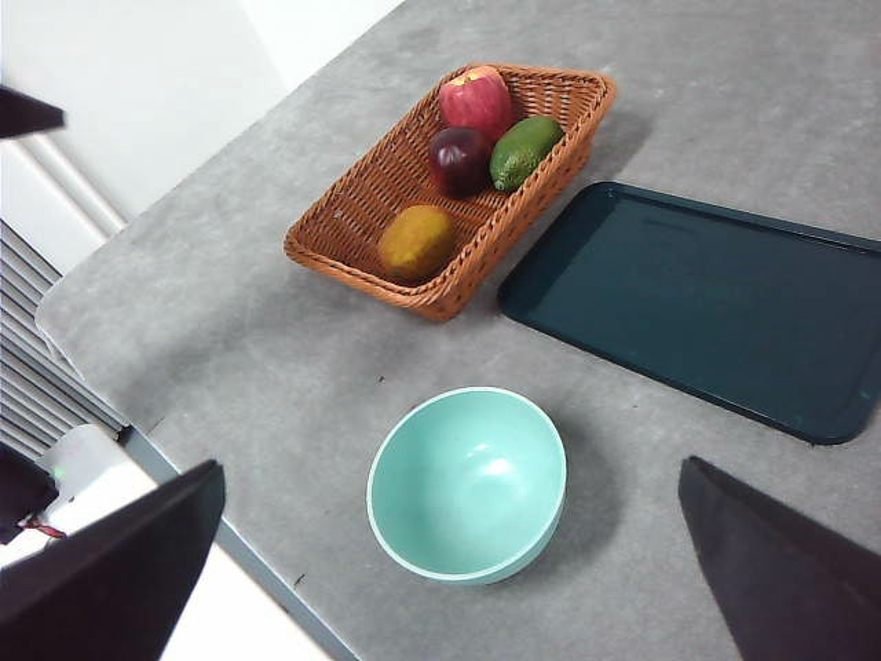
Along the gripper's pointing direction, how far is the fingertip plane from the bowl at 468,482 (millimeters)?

About 243 millimeters.

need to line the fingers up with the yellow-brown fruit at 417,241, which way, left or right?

Left.

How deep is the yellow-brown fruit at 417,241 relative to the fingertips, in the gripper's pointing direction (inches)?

About 15.7 inches.

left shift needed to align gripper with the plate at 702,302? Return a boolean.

False

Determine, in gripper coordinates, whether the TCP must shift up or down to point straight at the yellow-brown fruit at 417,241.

Down.

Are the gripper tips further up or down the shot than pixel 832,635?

Up.

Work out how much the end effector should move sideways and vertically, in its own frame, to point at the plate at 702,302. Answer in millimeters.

180 millimeters to the right, then 72 millimeters down.

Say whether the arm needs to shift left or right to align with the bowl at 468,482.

Right.

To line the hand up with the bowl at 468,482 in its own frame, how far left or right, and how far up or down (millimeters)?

11 millimeters to the right, then 172 millimeters down.

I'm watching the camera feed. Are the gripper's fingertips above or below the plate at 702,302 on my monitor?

Below.

